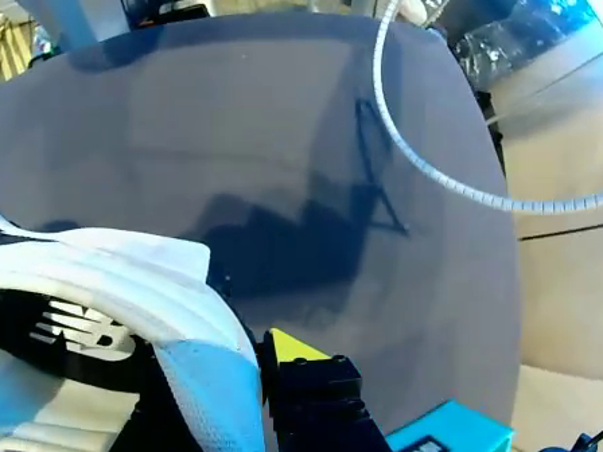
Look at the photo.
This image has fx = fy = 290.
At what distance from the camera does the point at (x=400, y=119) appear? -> 0.379 metres.
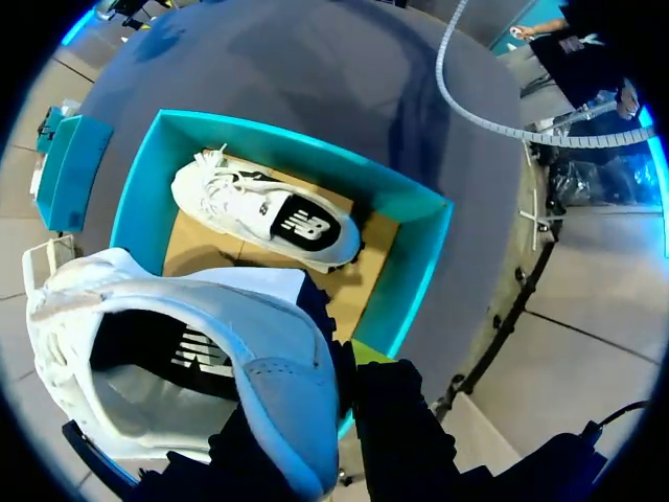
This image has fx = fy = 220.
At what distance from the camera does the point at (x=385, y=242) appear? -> 0.325 metres.
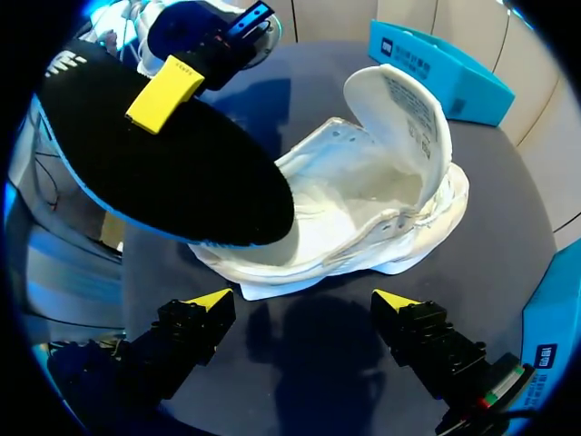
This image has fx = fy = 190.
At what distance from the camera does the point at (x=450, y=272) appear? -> 0.174 metres.
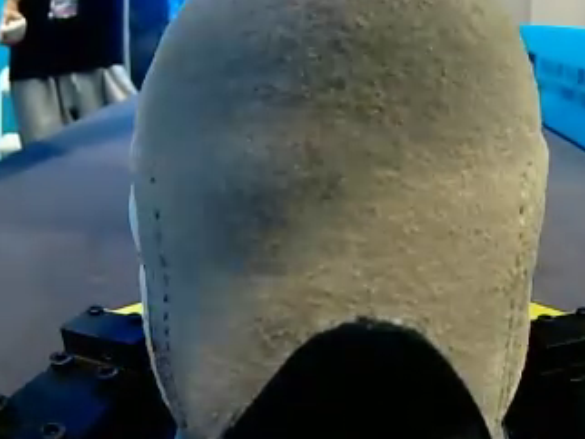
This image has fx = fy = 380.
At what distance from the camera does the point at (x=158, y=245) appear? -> 0.062 metres.
